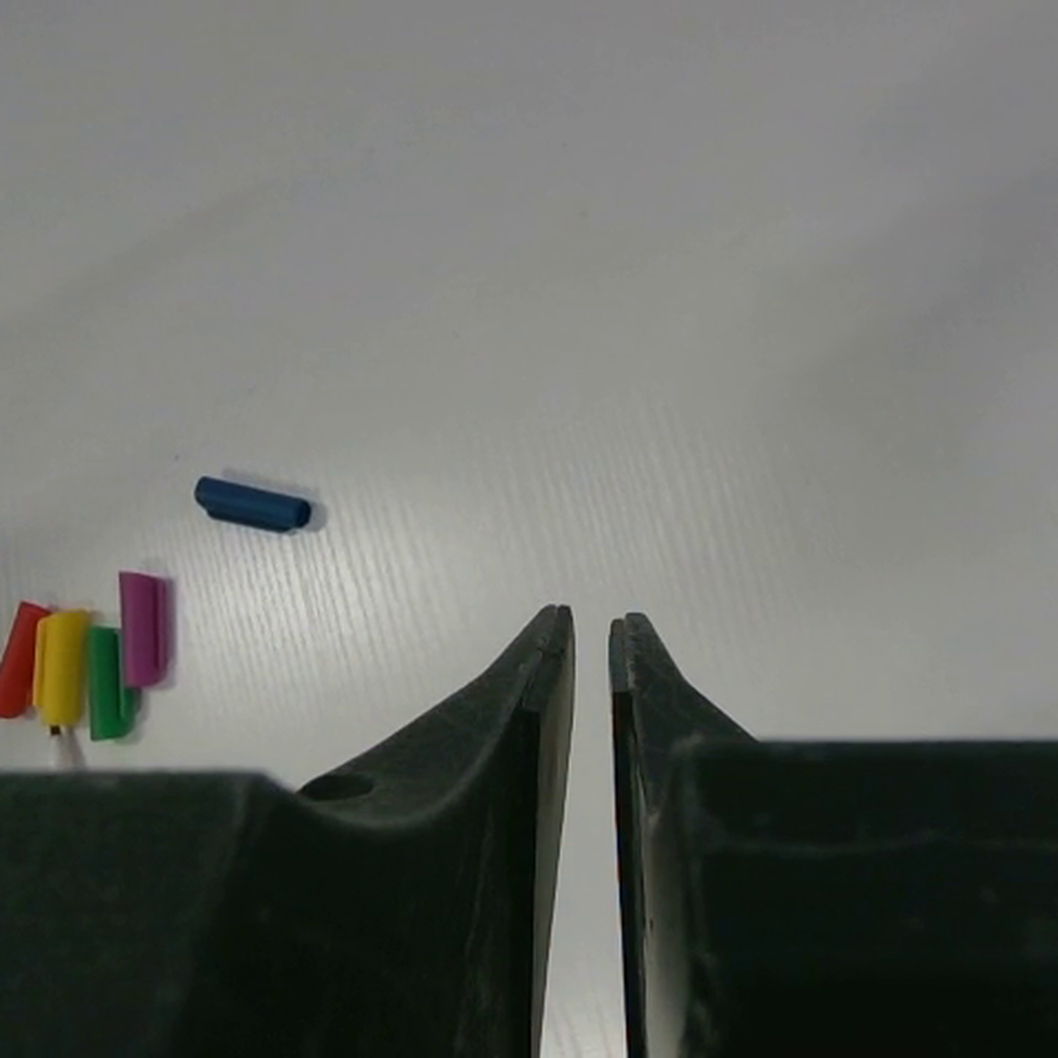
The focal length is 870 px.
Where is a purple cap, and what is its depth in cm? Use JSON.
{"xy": [139, 594], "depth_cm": 30.9}
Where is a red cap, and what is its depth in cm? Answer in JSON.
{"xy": [7, 704], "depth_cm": 31.4}
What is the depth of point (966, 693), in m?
0.257
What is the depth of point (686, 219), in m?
0.300
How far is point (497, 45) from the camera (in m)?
0.328
